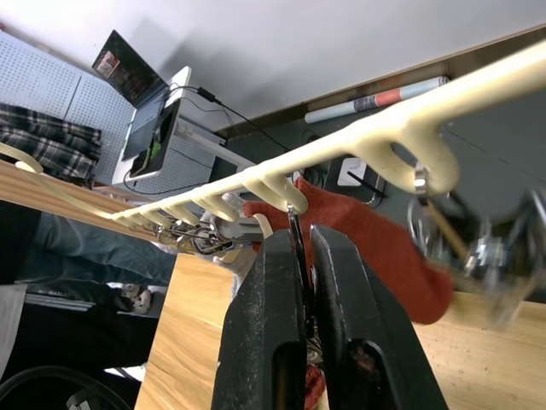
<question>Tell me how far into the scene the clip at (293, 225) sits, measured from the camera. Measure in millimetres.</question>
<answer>approximately 90 mm</answer>
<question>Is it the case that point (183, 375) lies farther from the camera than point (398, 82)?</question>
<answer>no</answer>
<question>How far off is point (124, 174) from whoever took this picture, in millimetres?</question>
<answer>approximately 1263 mm</answer>
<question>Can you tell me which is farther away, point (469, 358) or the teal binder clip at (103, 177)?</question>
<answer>no teal binder clip in this image</answer>
